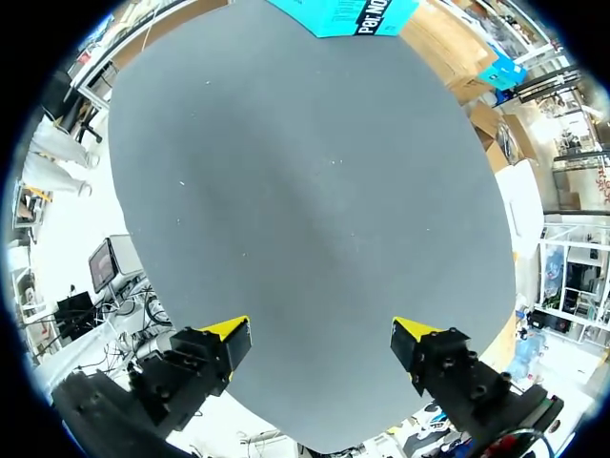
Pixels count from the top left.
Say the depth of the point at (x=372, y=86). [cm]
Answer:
25.5 cm
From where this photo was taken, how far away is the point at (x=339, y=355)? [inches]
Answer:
10.5 in
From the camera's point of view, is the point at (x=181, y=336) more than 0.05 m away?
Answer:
Yes
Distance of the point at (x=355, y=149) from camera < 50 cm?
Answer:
Yes
